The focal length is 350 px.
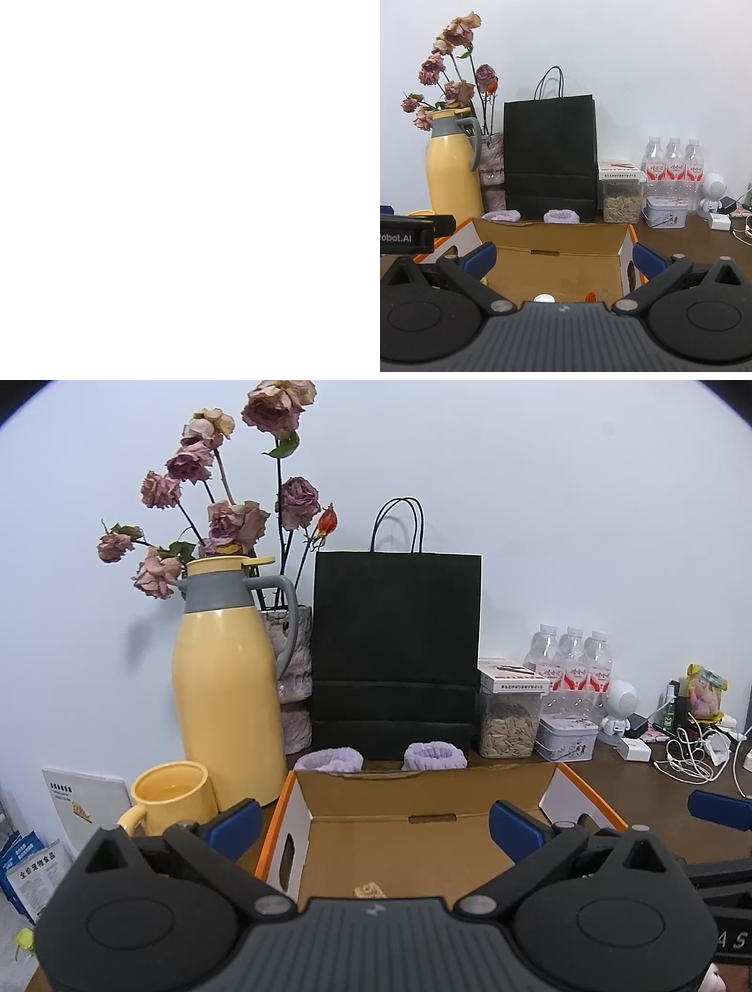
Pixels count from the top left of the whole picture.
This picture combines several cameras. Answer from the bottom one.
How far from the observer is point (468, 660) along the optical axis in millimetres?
513

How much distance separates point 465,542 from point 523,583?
0.438ft

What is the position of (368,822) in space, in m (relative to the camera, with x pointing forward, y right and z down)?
(0.404, -0.009, 0.122)

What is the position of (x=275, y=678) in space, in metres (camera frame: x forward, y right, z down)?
(0.413, -0.123, -0.050)

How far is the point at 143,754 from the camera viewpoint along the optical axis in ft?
2.305

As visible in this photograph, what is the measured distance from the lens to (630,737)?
0.617 meters

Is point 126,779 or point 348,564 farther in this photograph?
point 126,779

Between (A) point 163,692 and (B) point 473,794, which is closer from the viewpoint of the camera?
(B) point 473,794

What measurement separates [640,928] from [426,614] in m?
0.498

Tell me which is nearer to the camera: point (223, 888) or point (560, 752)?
point (223, 888)

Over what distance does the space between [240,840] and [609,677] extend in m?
0.712

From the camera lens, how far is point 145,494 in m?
0.348

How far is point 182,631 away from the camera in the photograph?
1.171 ft

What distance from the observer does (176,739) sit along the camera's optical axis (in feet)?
2.255

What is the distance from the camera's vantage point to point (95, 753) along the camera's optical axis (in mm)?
706

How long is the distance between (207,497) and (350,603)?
38.3 cm

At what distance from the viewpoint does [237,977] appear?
0.039 metres
